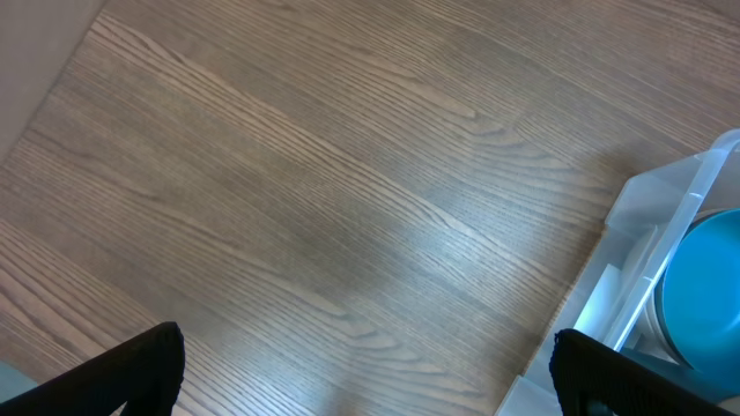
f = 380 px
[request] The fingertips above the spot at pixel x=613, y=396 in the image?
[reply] yes
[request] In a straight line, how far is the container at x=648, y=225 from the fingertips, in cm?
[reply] 39.9 centimetres
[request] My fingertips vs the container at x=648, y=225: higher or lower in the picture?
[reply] lower
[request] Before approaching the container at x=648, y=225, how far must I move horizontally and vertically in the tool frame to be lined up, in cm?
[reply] 28.1 centimetres to the right and 10.9 centimetres down
